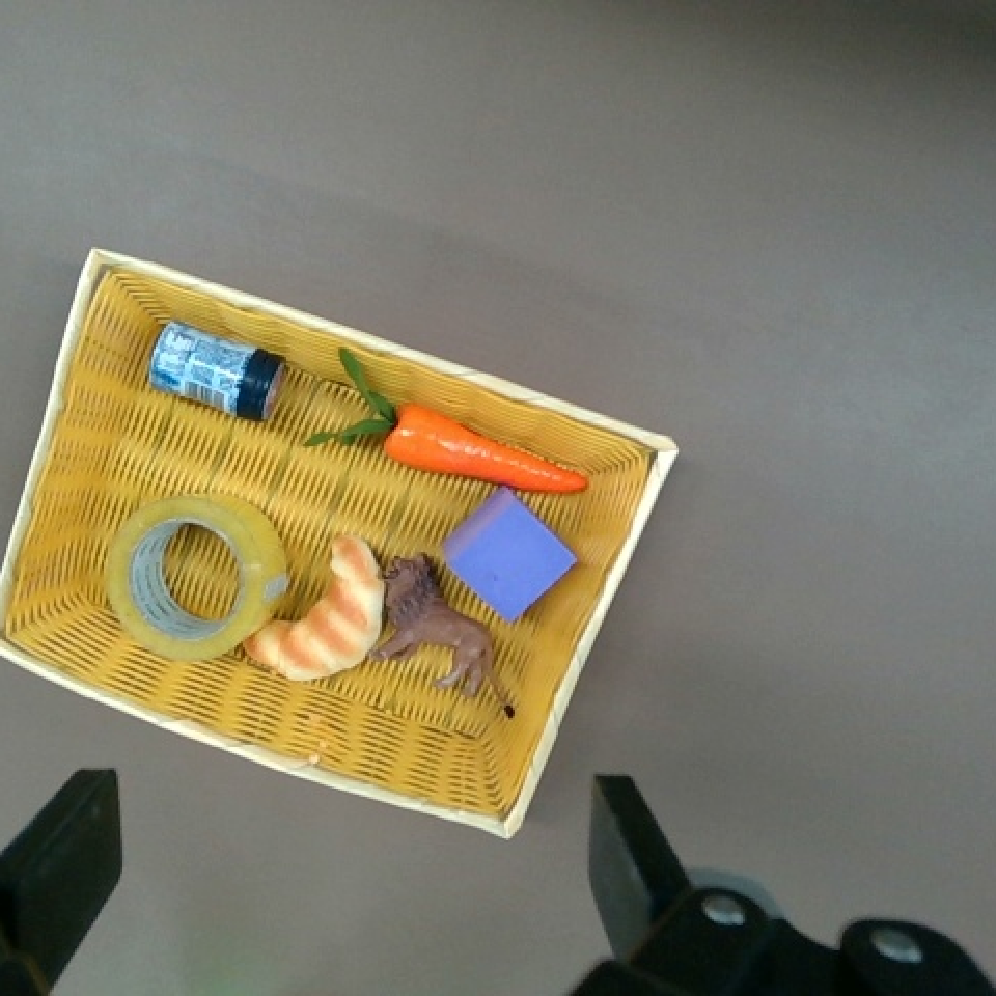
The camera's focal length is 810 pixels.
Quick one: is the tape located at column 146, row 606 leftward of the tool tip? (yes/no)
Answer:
yes
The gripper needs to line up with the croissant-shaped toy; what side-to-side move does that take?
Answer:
42 millimetres left
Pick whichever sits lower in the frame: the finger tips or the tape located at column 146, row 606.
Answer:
the finger tips
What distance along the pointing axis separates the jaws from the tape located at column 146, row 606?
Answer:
379 millimetres
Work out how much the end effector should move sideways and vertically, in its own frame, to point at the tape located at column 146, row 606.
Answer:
169 millimetres left, 56 millimetres down
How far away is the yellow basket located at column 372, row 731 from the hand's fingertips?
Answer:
430 millimetres
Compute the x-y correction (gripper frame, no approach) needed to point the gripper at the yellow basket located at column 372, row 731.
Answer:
17 millimetres left, 154 millimetres down
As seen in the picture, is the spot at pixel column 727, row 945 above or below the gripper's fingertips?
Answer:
below
